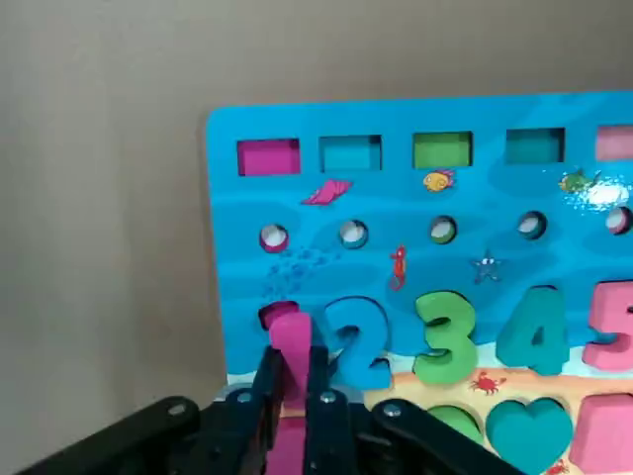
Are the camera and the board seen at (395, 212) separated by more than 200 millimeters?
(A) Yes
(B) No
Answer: (B)
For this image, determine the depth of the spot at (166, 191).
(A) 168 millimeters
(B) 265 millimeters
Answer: (A)
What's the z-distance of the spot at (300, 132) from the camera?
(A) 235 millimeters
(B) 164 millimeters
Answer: (B)
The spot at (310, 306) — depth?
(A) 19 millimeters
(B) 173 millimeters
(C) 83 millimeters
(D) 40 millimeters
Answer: (B)
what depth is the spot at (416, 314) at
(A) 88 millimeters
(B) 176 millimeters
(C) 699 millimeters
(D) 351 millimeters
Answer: (B)
